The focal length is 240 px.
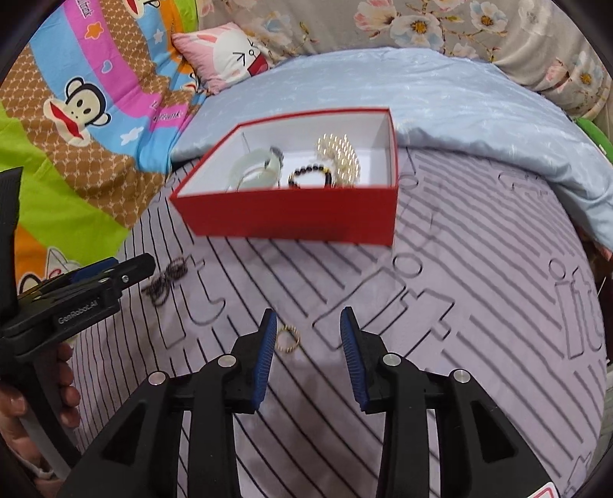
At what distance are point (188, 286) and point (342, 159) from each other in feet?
0.743

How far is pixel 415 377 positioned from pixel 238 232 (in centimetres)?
21.8

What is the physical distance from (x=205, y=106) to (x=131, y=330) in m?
0.679

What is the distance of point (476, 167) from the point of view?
0.244 m

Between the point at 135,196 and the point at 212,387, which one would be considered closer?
the point at 212,387

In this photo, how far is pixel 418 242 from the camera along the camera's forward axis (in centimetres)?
20.0

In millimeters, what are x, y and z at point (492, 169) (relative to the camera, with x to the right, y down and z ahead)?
(255, -121, 237)

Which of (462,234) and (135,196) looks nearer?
(462,234)

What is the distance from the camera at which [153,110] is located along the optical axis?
43.7cm

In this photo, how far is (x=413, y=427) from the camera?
47 millimetres

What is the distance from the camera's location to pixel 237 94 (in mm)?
576

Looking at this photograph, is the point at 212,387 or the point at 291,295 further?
the point at 291,295

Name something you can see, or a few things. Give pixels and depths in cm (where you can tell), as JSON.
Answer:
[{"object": "dark bead bracelet", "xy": [310, 176]}, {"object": "red box", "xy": [290, 214], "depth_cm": 20.0}, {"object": "small gold ring", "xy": [287, 337]}, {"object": "dark beaded necklace", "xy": [166, 281]}, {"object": "pale green bangle", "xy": [254, 172]}]

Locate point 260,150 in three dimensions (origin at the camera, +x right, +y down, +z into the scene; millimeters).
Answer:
(-65, -147, 299)

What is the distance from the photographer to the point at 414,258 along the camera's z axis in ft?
0.627

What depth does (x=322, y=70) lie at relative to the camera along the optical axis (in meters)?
0.588

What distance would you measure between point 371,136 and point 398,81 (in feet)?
1.035

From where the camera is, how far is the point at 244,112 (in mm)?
425
